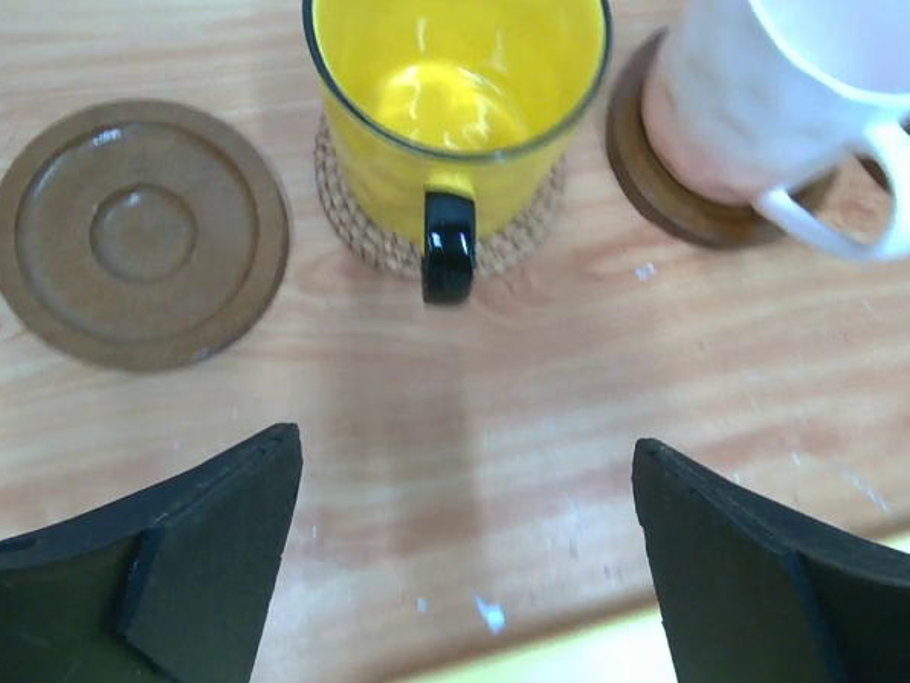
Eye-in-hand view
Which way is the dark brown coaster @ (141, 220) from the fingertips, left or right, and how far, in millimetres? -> 131 mm left
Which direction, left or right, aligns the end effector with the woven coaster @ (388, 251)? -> left
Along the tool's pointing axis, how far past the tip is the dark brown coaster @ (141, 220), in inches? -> 4.4 in
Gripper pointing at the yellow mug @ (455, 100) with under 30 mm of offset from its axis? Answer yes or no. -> yes
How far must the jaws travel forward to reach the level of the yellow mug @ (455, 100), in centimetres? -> 16.6 cm
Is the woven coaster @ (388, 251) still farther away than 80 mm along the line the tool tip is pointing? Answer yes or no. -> yes
